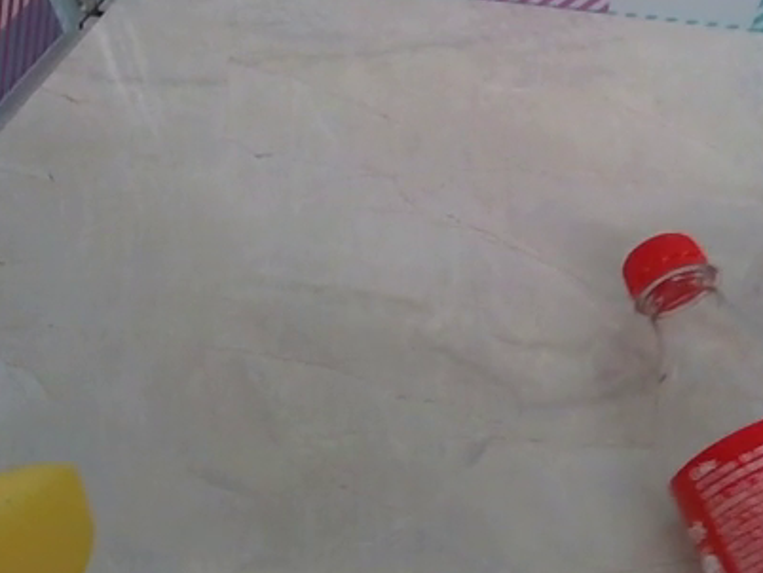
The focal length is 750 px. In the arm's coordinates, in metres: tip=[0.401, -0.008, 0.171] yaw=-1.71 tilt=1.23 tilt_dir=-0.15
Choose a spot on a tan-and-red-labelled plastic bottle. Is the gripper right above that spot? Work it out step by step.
Tan-and-red-labelled plastic bottle: pixel (758, 435)
Where the gripper would land: below the picture
Offset right in the picture ≈ 0.086 m
Offset up in the picture ≈ 0.059 m
Picture right, in the arm's axes = (cos(yaw), sin(yaw)) = (cos(-1.71), sin(-1.71)) = (-0.139, -0.990)
Picture up, in the arm's axes = (-sin(yaw), cos(yaw)) = (0.990, -0.139)
Move = offset right * picture right + offset up * picture up = 0.086 * (-0.139, -0.990) + 0.059 * (0.990, -0.139) = (0.046, -0.093) m
Target = tip + move = (0.401, -0.008) + (0.046, -0.093) = (0.447, -0.101) m
Length of the move = sqrt(0.046^2 + (-0.093)^2) = 0.104 m
Lined up (within 0.02 m)? 0.104 >= 0.02, so no
